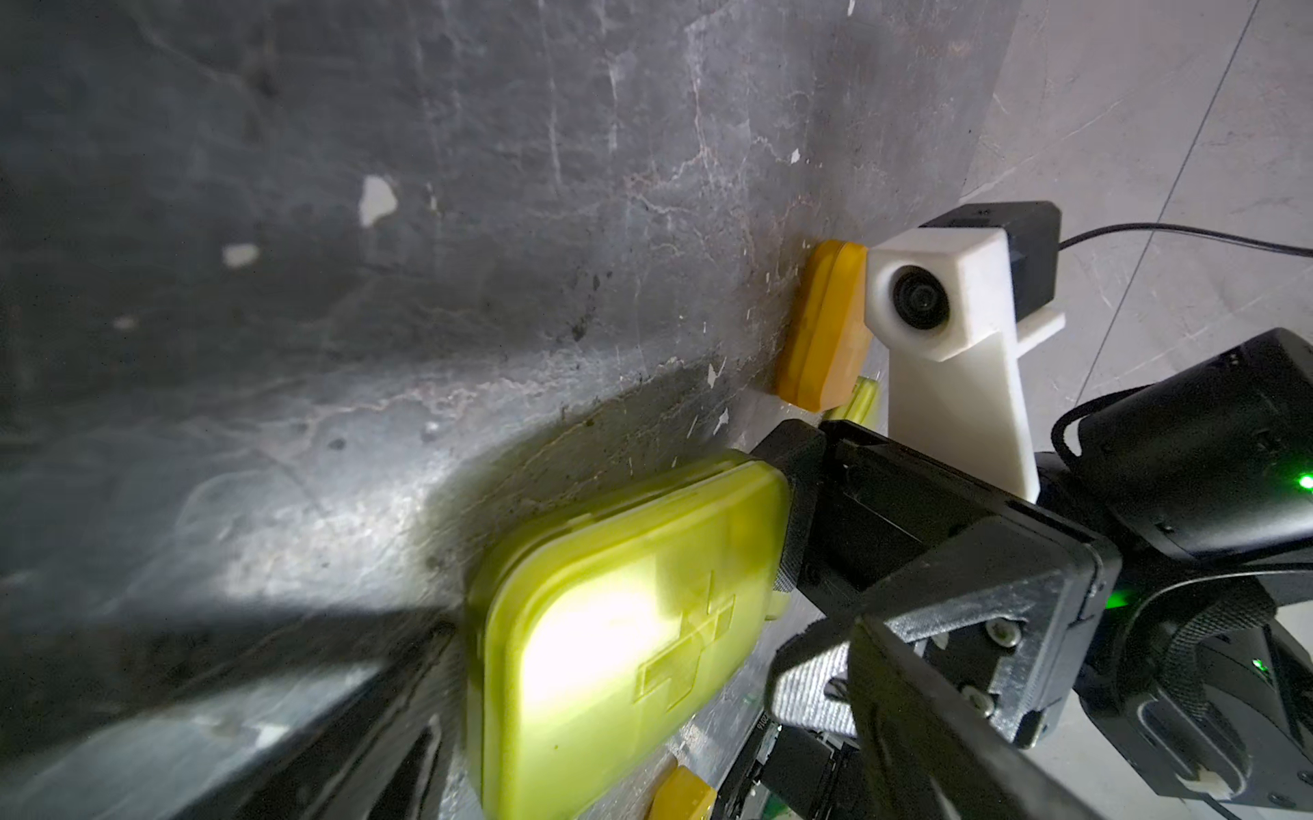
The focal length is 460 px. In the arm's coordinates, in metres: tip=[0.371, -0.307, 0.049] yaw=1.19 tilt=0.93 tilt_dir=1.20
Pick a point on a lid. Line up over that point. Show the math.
Lid: pixel (622, 596)
Spot straight below the gripper: (618, 625)
Error right in the picture ≈ 0.002 m
Error up in the picture ≈ 0.006 m
Picture right, in the arm's axes = (cos(yaw), sin(yaw)) = (cos(1.19), sin(1.19)) = (0.372, 0.928)
Picture up, in the arm's axes = (-sin(yaw), cos(yaw)) = (-0.928, 0.372)
Move = error right × picture right + error up × picture up = 0.002 × (0.372, 0.928) + 0.006 × (-0.928, 0.372) = (-0.005, 0.004) m
New position = tip + move = (0.371, -0.307) + (-0.005, 0.004) = (0.366, -0.303) m
Distance to move = √((-0.005)² + 0.004²) = 0.006 m
Already lined up (within 0.02 m)? 0.006 < 0.02, so yes
